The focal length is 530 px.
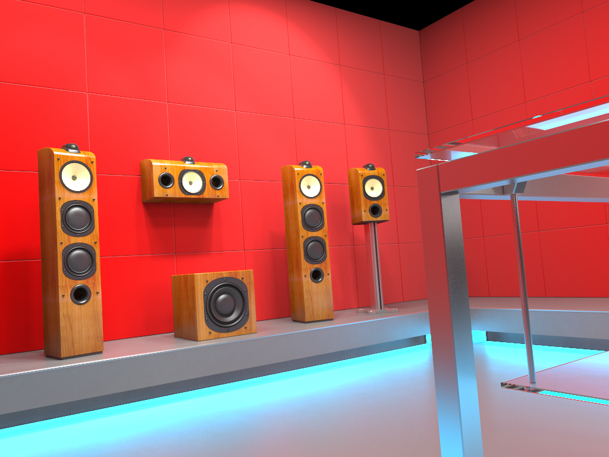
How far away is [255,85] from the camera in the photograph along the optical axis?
389 cm

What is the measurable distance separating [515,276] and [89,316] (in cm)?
316

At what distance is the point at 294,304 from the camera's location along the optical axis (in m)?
3.47

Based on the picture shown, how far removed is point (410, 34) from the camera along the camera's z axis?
4.91 meters

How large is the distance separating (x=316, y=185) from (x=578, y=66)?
208 cm

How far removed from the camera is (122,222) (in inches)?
128

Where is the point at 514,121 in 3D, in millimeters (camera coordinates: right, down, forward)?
(1657, -849, 4169)

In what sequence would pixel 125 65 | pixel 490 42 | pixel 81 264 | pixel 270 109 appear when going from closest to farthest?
pixel 81 264 → pixel 125 65 → pixel 270 109 → pixel 490 42

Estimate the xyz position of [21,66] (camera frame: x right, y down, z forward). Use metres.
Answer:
(-1.61, -0.93, 3.01)

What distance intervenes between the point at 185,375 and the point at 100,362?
0.41 m

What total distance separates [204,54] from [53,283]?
194 centimetres

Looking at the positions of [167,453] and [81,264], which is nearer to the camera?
[167,453]

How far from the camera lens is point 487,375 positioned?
2640mm

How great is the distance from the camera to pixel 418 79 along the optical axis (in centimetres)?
491

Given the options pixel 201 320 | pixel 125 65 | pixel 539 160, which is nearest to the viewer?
pixel 539 160

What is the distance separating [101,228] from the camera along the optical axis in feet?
10.4

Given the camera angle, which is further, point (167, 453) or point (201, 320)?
point (201, 320)

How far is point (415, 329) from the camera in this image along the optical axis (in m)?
3.46

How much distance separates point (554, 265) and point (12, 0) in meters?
3.96

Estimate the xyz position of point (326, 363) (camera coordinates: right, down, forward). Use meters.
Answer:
(0.14, 0.84, 3.28)

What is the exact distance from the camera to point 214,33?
374cm

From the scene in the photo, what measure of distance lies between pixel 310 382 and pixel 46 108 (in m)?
2.17

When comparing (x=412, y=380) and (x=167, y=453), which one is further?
(x=412, y=380)
